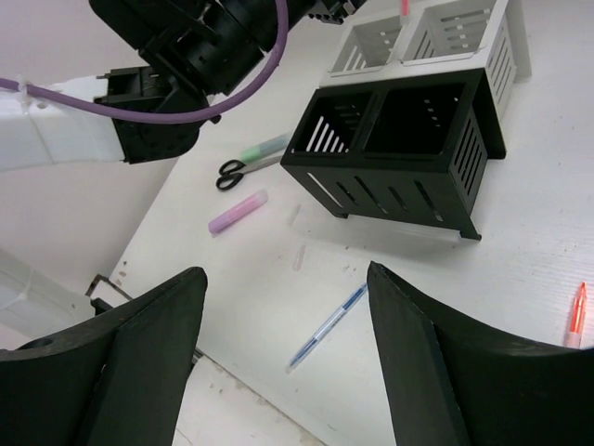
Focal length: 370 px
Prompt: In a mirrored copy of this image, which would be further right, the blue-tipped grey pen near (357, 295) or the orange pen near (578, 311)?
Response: the blue-tipped grey pen

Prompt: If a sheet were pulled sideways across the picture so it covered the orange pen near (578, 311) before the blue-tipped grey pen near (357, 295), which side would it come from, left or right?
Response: right

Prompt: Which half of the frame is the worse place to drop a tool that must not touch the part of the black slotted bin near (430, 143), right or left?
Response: right

